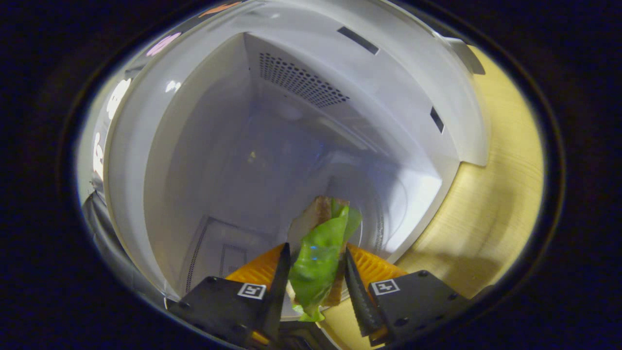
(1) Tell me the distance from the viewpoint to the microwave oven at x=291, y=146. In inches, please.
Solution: 12.4 in
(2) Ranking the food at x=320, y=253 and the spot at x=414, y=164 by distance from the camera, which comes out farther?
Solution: The spot at x=414, y=164
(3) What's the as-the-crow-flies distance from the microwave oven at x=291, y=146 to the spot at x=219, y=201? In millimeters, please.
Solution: 211 mm
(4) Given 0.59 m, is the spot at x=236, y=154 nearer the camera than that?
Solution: Yes
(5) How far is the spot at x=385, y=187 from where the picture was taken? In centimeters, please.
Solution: 16.7 cm
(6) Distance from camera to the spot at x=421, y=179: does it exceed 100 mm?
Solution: Yes
